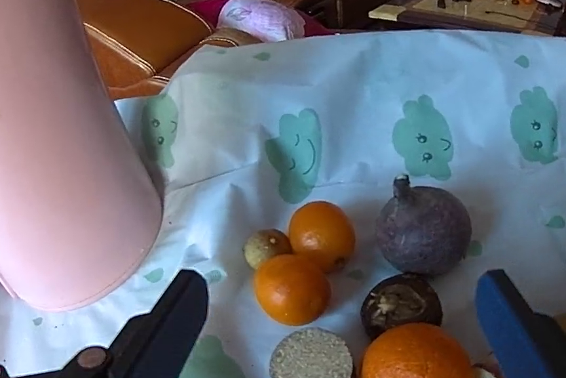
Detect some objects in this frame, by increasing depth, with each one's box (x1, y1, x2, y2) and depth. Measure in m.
- dark dried mushroom: [360, 274, 443, 341], 0.177 m
- orange fruit: [254, 254, 331, 326], 0.178 m
- purple round vegetable: [377, 175, 472, 276], 0.188 m
- small brown potato: [243, 229, 293, 270], 0.209 m
- orange fruit: [288, 201, 356, 273], 0.210 m

